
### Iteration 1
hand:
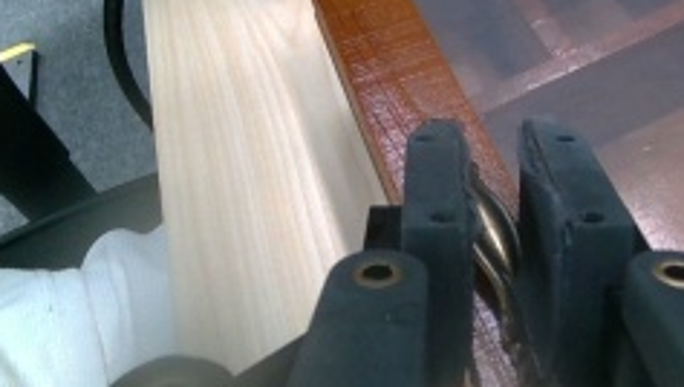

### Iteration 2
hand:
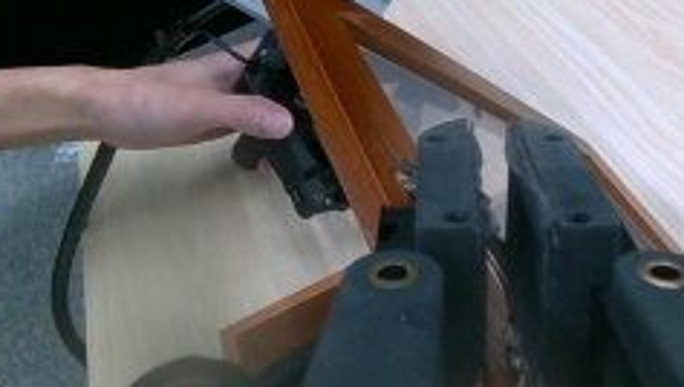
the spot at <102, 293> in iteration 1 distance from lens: 35.3 centimetres.

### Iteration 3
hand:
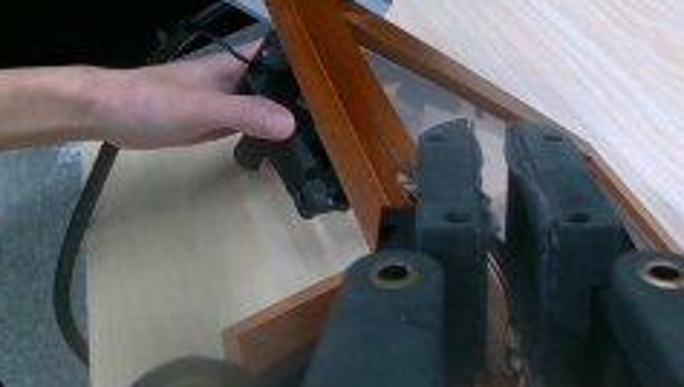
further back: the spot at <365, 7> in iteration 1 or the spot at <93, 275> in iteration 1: The spot at <93, 275> in iteration 1.
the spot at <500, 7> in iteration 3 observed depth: 48.3 centimetres.
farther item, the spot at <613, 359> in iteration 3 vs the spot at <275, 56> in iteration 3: The spot at <275, 56> in iteration 3.
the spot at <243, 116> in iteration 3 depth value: 33.9 centimetres.
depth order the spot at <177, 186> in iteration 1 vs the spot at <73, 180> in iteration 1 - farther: The spot at <73, 180> in iteration 1.
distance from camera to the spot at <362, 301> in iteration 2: 6.8 centimetres.
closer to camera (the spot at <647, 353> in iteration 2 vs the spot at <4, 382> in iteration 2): The spot at <647, 353> in iteration 2.
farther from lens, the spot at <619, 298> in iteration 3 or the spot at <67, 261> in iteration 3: The spot at <67, 261> in iteration 3.
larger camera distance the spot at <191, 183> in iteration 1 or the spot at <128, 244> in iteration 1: The spot at <128, 244> in iteration 1.
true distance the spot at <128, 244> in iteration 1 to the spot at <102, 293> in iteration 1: 3.2 centimetres.
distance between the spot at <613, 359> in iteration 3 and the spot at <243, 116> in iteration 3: 28.5 centimetres.
